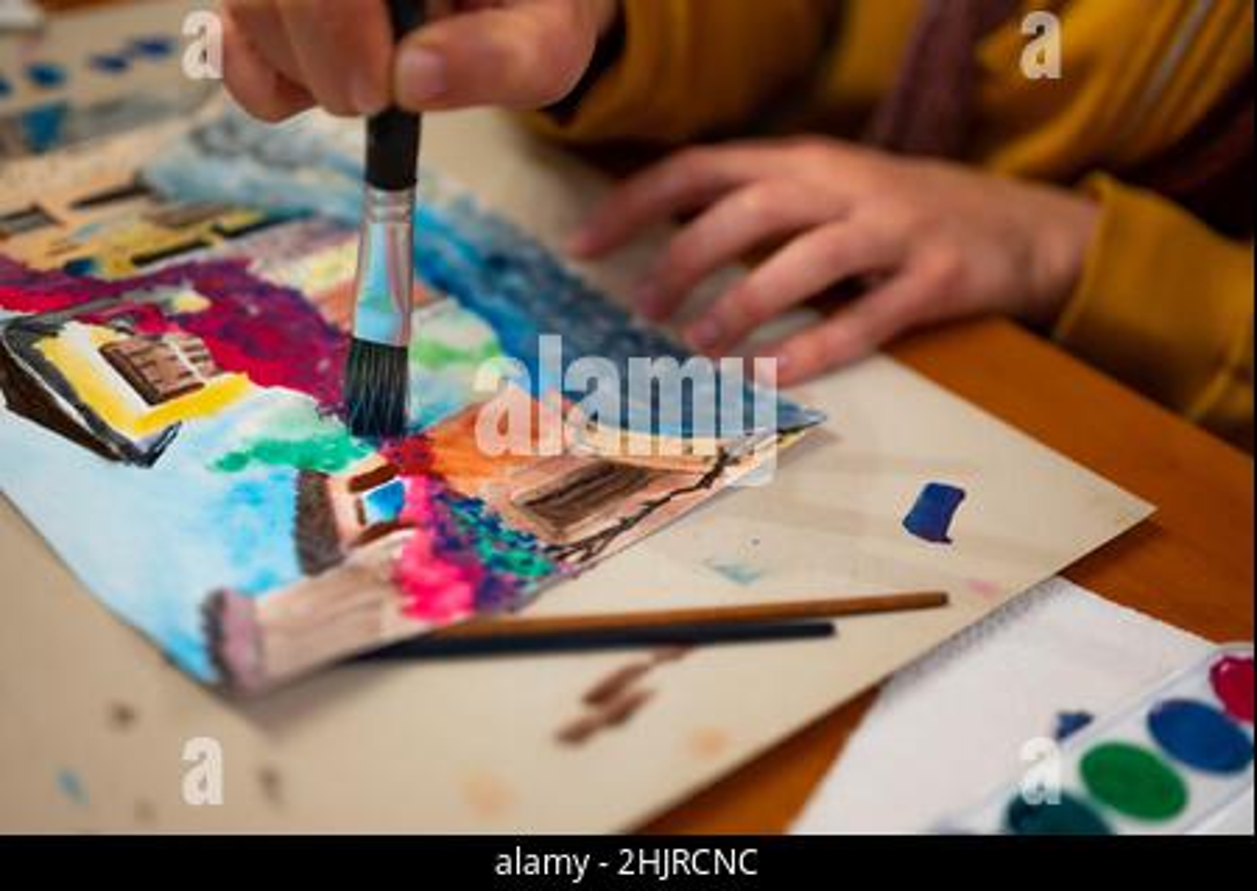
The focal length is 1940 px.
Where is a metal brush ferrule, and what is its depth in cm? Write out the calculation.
Location: (386, 269)
Edges: (384, 344), (386, 191)
Apparent size = √((386 − 384)² + (344 − 191)²) = 153 px
Real size ≈ 4.0 cm
Depth = focal length × real size ÷ apparent size = 1940 × 4.0 ÷ 153 = 50.7 cm
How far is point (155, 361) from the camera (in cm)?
52.5
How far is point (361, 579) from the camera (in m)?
0.47
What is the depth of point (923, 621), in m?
0.49
